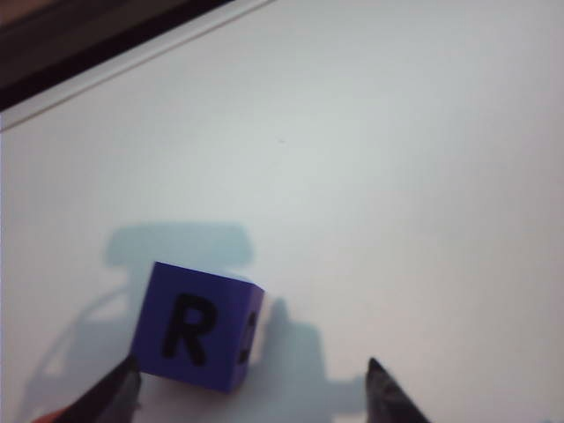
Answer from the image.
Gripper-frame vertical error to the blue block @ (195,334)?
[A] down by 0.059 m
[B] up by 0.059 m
[A]

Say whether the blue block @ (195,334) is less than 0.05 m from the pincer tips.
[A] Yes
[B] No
[B]

